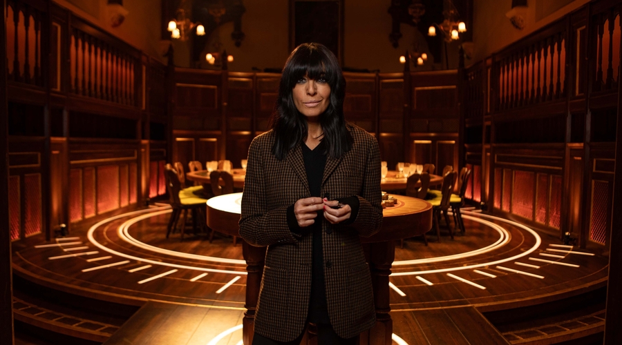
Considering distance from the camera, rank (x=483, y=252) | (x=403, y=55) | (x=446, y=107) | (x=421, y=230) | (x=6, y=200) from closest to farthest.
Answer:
(x=6, y=200) < (x=421, y=230) < (x=483, y=252) < (x=446, y=107) < (x=403, y=55)

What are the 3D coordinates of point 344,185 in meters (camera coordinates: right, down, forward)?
(0.10, 0.04, 1.40)

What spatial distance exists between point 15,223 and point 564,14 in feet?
23.3

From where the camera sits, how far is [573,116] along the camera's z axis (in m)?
5.92

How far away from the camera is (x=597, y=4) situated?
5.16 m

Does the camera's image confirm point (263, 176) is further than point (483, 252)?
No

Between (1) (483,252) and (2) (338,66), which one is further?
(1) (483,252)

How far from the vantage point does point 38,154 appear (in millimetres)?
5426

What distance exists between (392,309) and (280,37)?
10247 mm

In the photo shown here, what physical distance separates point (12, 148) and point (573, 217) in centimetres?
633

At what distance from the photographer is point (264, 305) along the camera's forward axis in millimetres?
1428

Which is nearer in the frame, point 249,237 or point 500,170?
point 249,237

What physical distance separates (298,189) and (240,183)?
13.5 ft

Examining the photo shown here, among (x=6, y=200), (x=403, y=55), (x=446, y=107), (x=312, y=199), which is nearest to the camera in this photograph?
(x=6, y=200)

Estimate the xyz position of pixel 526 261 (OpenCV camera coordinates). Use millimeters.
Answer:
(2179, 899, 4781)

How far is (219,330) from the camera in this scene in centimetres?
295

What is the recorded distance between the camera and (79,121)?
280 inches

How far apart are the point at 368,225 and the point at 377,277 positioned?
1019mm

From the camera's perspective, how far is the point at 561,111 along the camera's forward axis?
19.5 feet

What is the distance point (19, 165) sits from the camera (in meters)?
5.07

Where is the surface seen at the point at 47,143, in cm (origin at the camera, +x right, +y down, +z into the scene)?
(-309, -34, 553)

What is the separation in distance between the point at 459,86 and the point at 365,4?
4.35 metres

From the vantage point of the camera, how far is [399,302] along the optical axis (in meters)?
3.49
